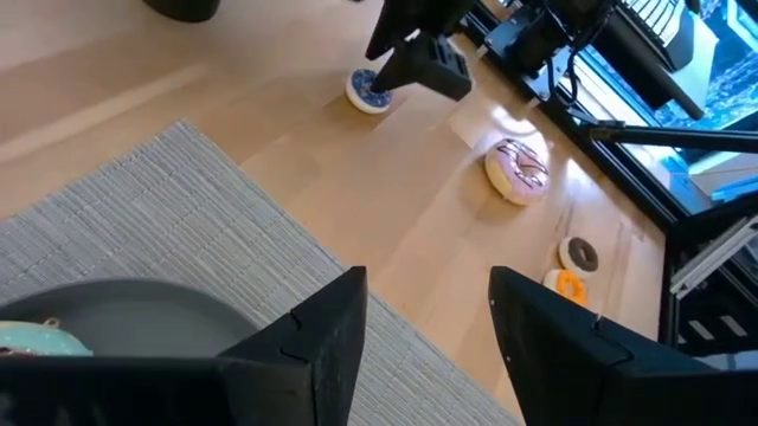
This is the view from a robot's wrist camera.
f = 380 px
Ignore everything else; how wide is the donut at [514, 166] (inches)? 3.1 in
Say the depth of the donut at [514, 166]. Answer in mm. 427 mm
